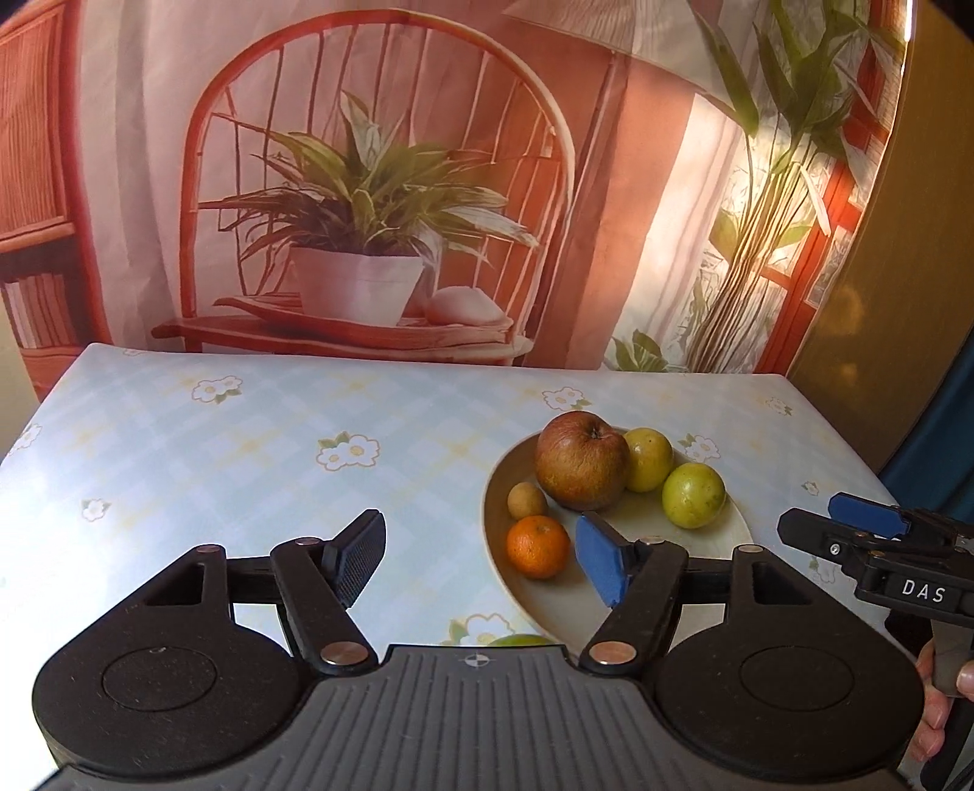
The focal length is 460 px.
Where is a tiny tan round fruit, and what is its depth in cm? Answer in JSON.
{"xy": [526, 500], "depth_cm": 27.2}
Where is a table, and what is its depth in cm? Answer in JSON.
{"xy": [244, 438], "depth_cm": 30.2}
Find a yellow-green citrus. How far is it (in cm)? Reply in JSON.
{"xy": [648, 457], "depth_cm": 30.1}
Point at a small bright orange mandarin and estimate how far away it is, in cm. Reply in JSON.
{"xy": [537, 546], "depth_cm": 24.2}
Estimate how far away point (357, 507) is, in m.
0.279
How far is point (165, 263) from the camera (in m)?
0.396
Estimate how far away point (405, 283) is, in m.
0.463
